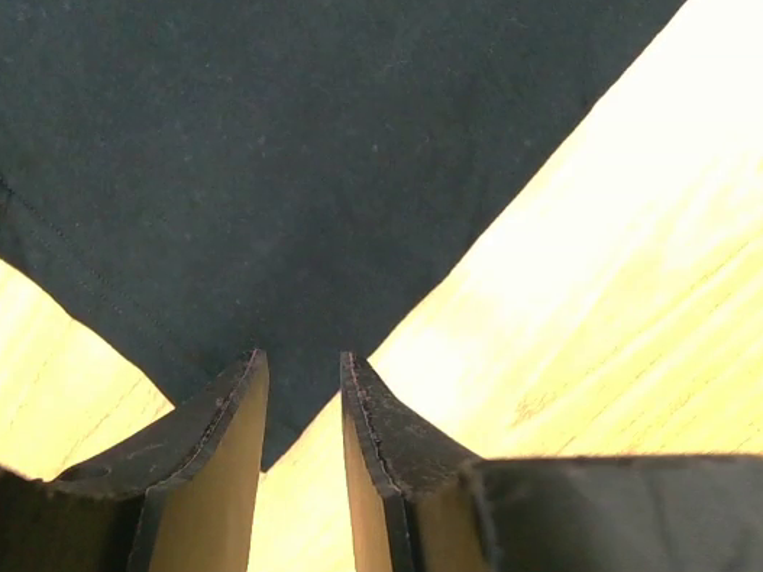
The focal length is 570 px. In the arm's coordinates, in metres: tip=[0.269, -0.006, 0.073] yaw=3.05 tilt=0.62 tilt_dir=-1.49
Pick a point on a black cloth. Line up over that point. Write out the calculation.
Black cloth: pixel (235, 148)
Going straight down, the gripper lands at: (328, 300)
Error right in the picture: about -0.031 m
Error up in the picture: about 0.054 m
Picture right, in the arm's axes = (cos(yaw), sin(yaw)) = (cos(3.05), sin(3.05)) = (-0.996, 0.091)
Picture up, in the arm's axes = (-sin(yaw), cos(yaw)) = (-0.091, -0.996)
Move = error right * picture right + error up * picture up = -0.031 * (-0.996, 0.091) + 0.054 * (-0.091, -0.996) = (0.026, -0.057) m
New position = tip + move = (0.269, -0.006) + (0.026, -0.057) = (0.295, -0.063) m
Length of the move = sqrt(0.026^2 + (-0.057)^2) = 0.063 m
Lined up already (within 0.02 m)? 0.063 >= 0.02, so no
